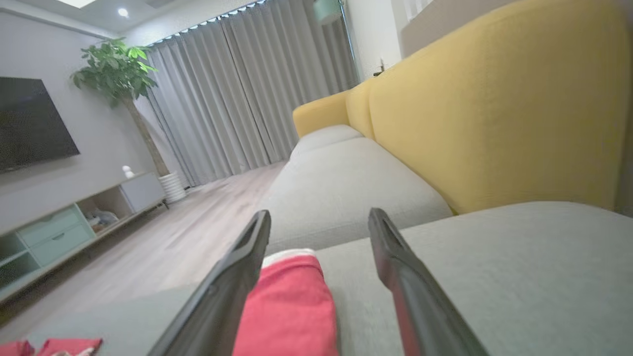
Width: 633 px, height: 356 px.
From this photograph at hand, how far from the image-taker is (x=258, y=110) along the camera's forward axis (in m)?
3.46

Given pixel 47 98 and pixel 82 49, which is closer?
pixel 47 98

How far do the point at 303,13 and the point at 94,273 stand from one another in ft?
11.48

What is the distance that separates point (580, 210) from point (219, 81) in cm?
382.9

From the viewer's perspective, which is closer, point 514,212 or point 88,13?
point 514,212

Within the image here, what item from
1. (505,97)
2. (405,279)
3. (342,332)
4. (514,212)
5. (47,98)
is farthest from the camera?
(47,98)

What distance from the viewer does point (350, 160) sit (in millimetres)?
953

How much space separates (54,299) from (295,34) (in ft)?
11.57

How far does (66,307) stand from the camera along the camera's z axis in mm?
1311

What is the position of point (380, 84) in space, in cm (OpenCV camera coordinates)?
(29.8, -52.8, 113.5)

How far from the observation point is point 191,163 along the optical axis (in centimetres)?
371.9

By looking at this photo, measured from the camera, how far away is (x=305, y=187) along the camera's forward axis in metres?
0.78

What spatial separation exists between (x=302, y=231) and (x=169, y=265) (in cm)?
123.8

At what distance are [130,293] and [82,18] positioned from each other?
3367 mm

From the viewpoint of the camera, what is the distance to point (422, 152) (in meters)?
0.74

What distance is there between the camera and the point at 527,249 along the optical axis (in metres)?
0.28

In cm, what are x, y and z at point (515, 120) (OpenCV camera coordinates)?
(36.2, -14.1, 43.4)

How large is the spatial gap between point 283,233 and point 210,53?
358.8 centimetres

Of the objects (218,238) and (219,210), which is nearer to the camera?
(218,238)

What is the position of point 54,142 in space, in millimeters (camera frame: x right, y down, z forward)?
(-2273, -482, 2010)

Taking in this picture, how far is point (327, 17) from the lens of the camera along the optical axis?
265.8 centimetres

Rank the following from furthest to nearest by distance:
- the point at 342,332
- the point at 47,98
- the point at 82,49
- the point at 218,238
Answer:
the point at 82,49, the point at 47,98, the point at 218,238, the point at 342,332

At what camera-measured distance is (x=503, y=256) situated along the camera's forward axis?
0.28 metres
